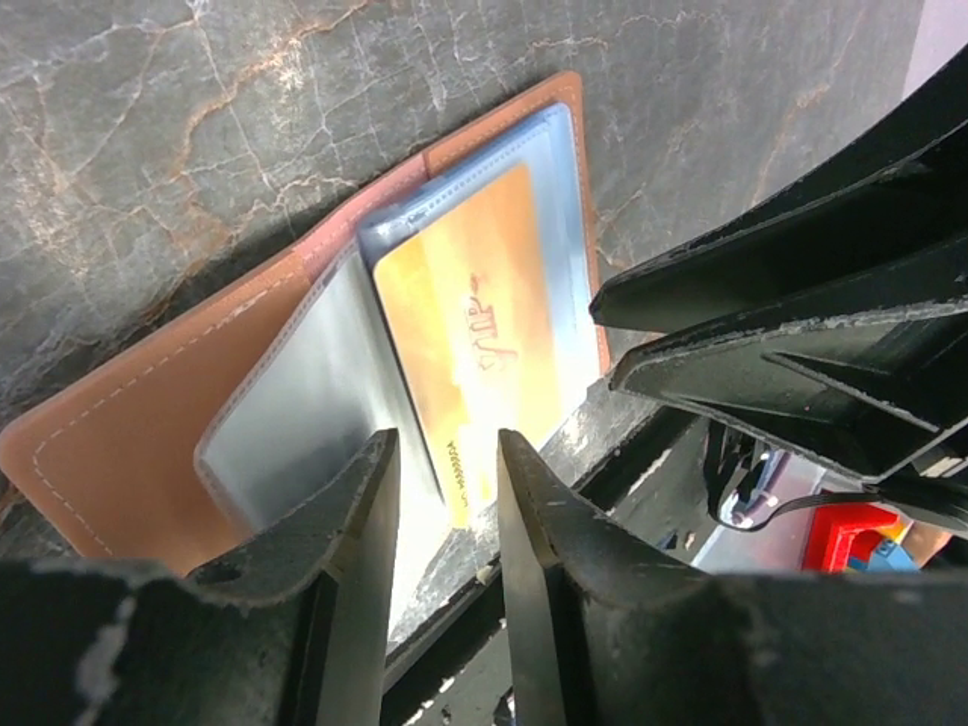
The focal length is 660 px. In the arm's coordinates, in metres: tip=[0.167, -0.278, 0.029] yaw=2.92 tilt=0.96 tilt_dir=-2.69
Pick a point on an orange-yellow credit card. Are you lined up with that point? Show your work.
Orange-yellow credit card: at (478, 325)
Going straight down, the gripper lands at: (416, 433)
Error right in the image ≈ 0.023 m
Error up in the image ≈ 0.022 m
Image right, in the arm's axes = (cos(yaw), sin(yaw)) = (cos(2.92), sin(2.92)) = (-0.976, 0.220)
Image up, in the arm's axes = (-sin(yaw), cos(yaw)) = (-0.220, -0.976)
Move = error right × image right + error up × image up = 0.023 × (-0.976, 0.220) + 0.022 × (-0.220, -0.976) = (-0.027, -0.016) m
Goal = tip + move = (0.167, -0.278) + (-0.027, -0.016) = (0.140, -0.294) m
Distance to move = √((-0.027)² + (-0.016)²) = 0.031 m
Lined up (within 0.02 m)? 0.031 ≥ 0.02, so no
